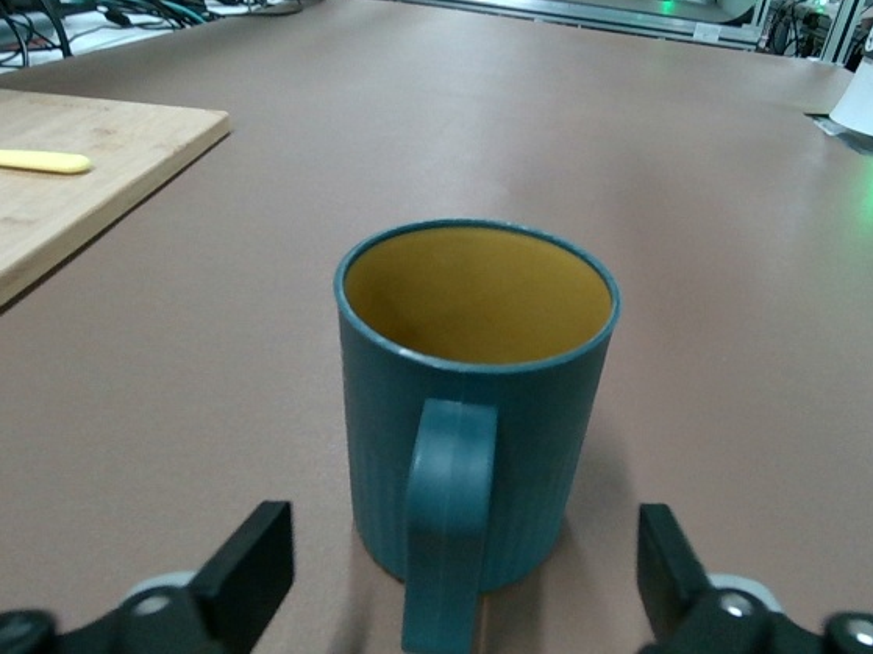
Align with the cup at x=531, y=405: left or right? right
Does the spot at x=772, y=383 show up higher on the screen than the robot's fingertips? yes
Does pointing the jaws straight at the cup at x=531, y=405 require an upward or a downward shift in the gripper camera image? up
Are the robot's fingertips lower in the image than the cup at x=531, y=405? yes
